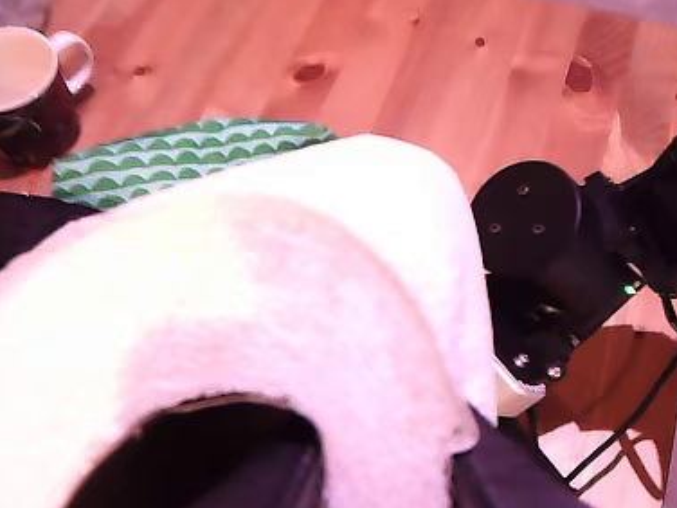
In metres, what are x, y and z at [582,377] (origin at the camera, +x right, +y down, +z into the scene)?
(0.166, 0.084, 0.554)

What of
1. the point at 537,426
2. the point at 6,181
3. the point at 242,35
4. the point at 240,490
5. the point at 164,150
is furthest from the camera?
the point at 242,35

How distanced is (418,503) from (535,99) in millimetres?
618

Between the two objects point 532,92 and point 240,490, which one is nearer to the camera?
point 240,490

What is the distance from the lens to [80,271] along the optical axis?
0.10 m

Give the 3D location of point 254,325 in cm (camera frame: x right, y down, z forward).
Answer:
(-1.0, 0.9, 9.8)

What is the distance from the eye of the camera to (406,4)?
737 millimetres

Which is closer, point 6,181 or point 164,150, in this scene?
point 164,150

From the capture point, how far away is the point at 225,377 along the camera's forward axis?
3.84 inches

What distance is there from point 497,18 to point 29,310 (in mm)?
683

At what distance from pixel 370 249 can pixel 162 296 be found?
0.085 feet

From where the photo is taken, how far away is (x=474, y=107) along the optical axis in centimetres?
67.5

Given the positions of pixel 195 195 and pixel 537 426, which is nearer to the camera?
pixel 195 195

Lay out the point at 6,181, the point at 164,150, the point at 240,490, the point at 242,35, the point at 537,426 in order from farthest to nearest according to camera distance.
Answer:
1. the point at 242,35
2. the point at 6,181
3. the point at 164,150
4. the point at 537,426
5. the point at 240,490

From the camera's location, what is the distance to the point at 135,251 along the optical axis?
0.10 metres

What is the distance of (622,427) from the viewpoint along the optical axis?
1.751ft

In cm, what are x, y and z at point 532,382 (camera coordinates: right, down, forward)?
(10.0, 6.6, 41.8)

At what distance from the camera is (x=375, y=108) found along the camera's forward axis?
0.68m

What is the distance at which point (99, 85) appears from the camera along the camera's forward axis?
2.295ft

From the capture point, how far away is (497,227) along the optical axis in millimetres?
405

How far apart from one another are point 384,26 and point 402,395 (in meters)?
0.67

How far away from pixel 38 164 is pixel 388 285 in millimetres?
613
